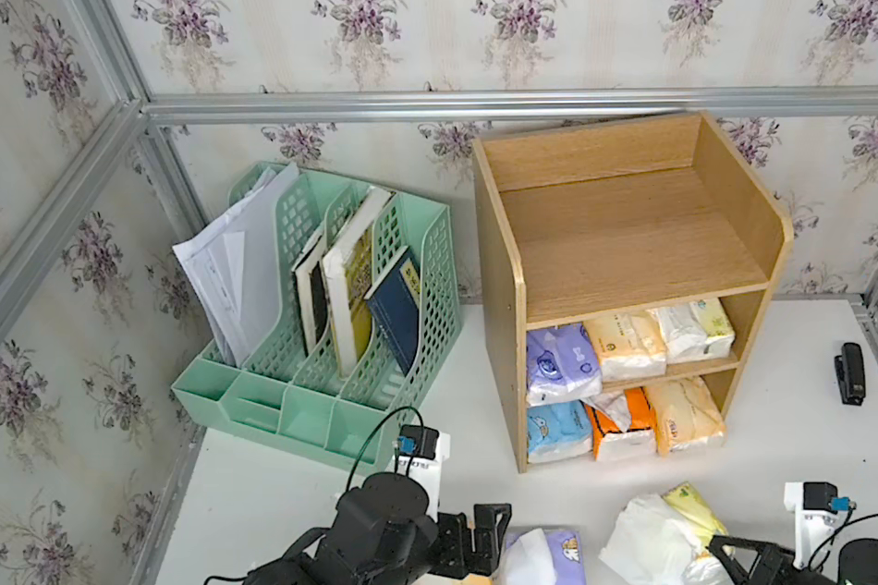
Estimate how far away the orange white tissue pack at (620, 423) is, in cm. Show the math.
Edges: (584, 423), (657, 423)
Actual size ≈ 10.4 cm
Size in the image = 657 − 584 = 73 px
Focal length ≈ 680 px
Depth = focal length × actual size ÷ size in the image = 680 × 10.4 ÷ 73 = 96.9 cm
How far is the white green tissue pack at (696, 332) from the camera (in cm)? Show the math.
Edges: (660, 339), (732, 325)
Actual size ≈ 9.9 cm
Size in the image = √((732 − 660)² + (339 − 325)²) = 73 px
Depth = focal length × actual size ÷ size in the image = 680 × 9.9 ÷ 73 = 92.2 cm
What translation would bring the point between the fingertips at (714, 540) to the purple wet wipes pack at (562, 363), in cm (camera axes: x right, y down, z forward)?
-17.2, -20.3, 7.7
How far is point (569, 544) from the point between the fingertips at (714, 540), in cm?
19.1
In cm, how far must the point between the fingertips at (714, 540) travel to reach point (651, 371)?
22.6
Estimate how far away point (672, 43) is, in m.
0.934
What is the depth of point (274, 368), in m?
1.093
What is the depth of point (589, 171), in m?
0.923
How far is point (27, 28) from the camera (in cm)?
76.9
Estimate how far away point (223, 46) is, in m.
0.913
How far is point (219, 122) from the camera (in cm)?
99.3
